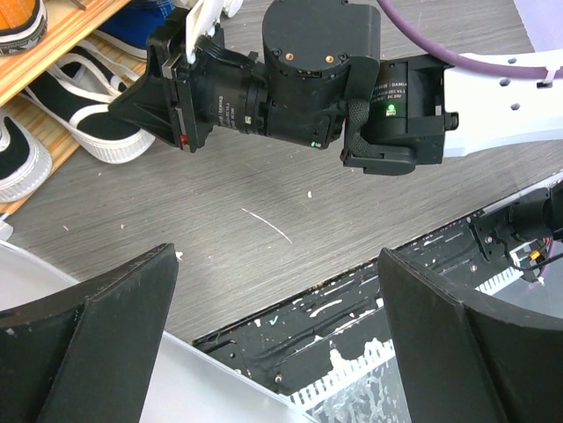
Operator: How far away does the spot at pixel (499, 366) sit from the point where this was shot? Tell me briefly.
Robot: The spot at pixel (499, 366) lies at roughly 0.068 m from the camera.
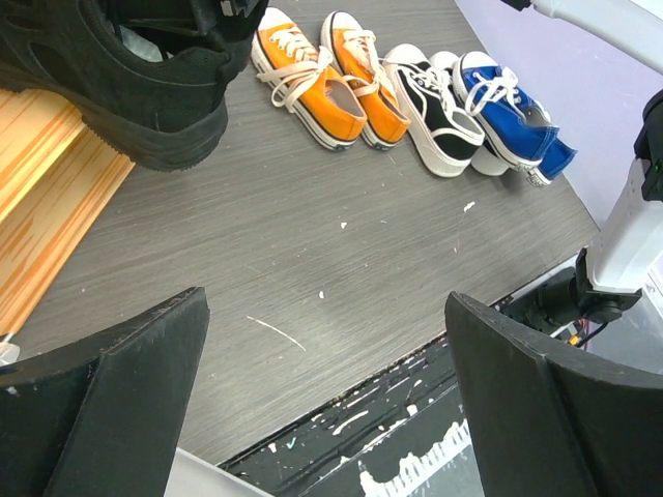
Operator: How far away does the spot at pixel (224, 76) sit from the point where this was shot? Tell me briefly.
Robot: The spot at pixel (224, 76) lies at roughly 0.291 m from the camera.
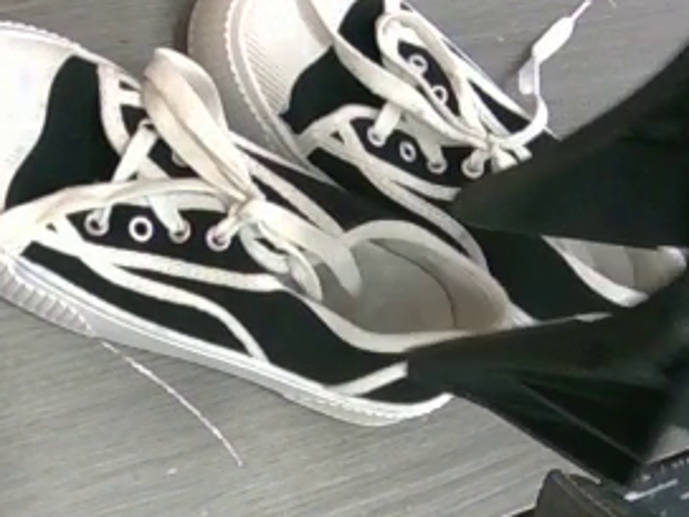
Operator: How far away does the spot at pixel (176, 188) sit from the point where this was shot? Tell me briefly.
Robot: The spot at pixel (176, 188) lies at roughly 0.354 m from the camera.
